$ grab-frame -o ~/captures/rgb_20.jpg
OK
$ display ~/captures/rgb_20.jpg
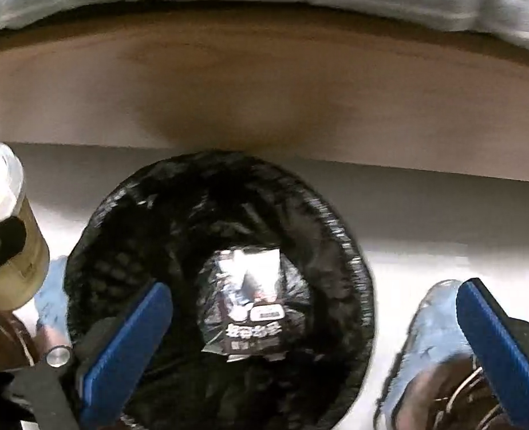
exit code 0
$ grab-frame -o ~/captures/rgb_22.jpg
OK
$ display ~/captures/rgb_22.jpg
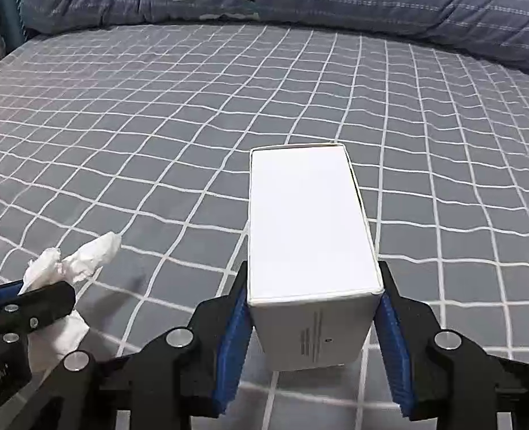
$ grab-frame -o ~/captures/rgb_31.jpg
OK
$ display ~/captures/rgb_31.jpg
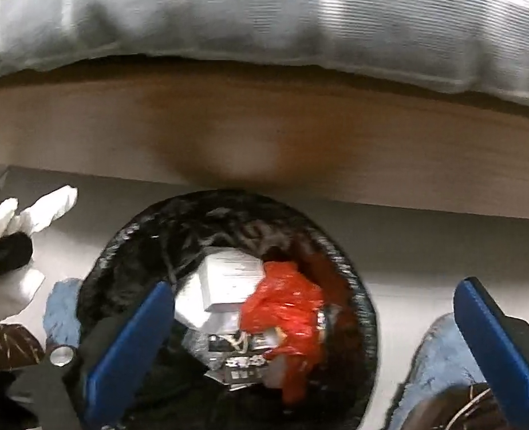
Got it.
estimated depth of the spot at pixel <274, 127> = 19.6 cm
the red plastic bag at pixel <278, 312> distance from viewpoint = 38.5 cm
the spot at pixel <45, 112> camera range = 21.6 cm
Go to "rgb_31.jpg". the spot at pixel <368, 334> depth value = 26.9 cm
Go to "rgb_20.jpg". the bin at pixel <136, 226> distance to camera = 33.5 cm
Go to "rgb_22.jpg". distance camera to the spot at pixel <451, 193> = 29.3 cm
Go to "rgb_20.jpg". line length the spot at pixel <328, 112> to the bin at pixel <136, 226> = 22.3 cm
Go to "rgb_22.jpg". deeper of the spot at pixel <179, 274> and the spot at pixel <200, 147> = the spot at pixel <200, 147>
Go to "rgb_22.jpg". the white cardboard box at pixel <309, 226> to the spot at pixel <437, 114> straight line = 38.4 cm
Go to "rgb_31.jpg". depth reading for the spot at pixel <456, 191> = 23.8 cm
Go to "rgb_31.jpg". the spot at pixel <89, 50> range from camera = 11.7 cm
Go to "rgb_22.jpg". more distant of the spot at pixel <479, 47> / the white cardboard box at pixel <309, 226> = the spot at pixel <479, 47>
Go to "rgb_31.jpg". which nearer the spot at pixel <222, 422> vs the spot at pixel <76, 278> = the spot at pixel <222, 422>
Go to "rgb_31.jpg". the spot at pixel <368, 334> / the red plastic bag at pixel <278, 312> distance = 13.5 cm
